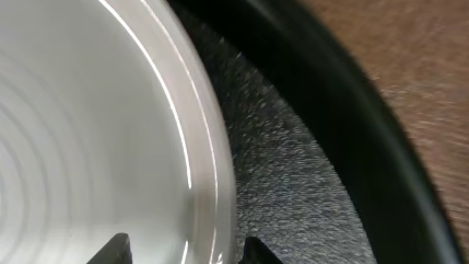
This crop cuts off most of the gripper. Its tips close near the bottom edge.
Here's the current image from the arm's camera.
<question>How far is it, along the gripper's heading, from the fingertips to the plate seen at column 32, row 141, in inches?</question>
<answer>roughly 1 in</answer>
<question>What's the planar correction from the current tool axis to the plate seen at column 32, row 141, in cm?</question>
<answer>5 cm to the left / 2 cm up</answer>
